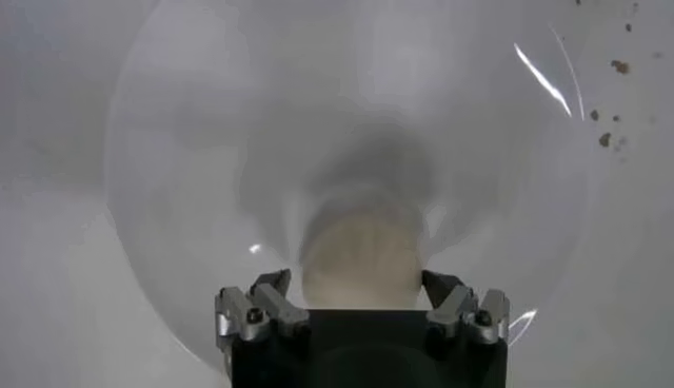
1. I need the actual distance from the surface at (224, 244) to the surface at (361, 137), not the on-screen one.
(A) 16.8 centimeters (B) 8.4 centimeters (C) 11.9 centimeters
C
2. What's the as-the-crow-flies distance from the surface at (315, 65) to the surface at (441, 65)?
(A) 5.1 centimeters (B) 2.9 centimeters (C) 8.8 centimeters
C
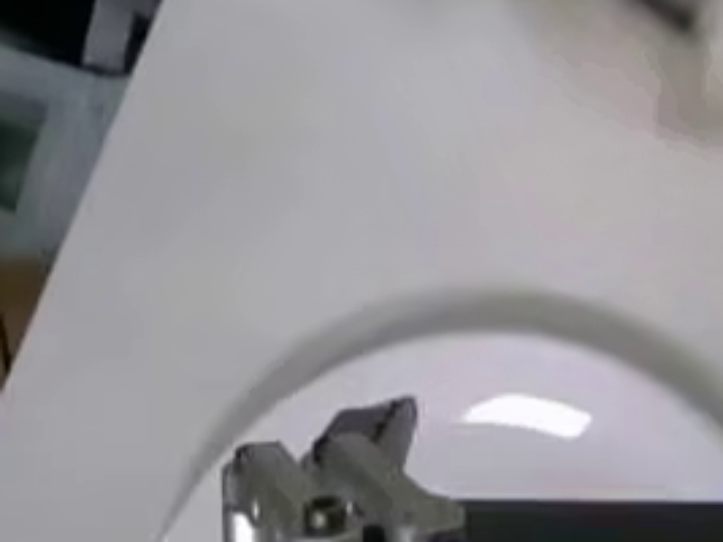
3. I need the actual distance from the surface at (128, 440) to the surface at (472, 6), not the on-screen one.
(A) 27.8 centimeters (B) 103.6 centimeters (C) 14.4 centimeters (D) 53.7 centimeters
A
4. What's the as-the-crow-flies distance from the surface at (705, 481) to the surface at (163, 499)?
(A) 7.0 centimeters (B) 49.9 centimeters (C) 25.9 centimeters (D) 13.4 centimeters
C
